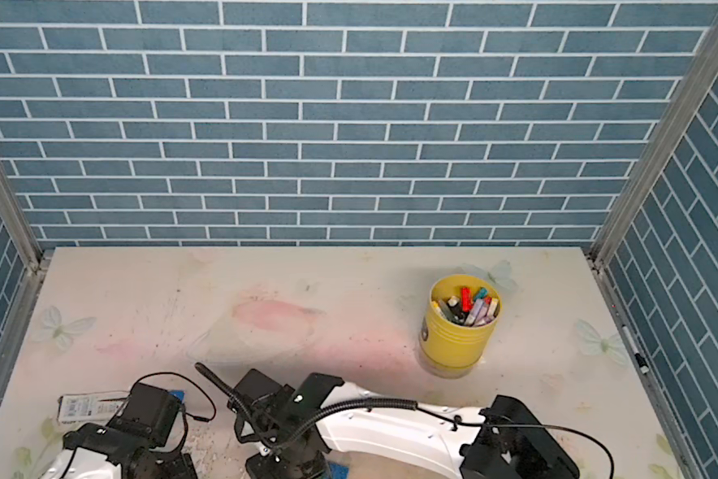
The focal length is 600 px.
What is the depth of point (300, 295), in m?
1.177
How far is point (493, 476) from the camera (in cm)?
50.9
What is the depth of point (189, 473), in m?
0.789
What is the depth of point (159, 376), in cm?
74.0
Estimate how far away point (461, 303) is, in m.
0.994
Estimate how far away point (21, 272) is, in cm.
125.7
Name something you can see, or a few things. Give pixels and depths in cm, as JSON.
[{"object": "yellow pen cup", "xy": [462, 311], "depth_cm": 100.0}]
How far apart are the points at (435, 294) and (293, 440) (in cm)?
42.8
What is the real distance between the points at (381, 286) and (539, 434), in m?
0.652
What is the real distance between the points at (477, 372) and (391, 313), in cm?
19.6
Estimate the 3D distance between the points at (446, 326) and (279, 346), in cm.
30.6
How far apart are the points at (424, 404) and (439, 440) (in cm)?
5.6
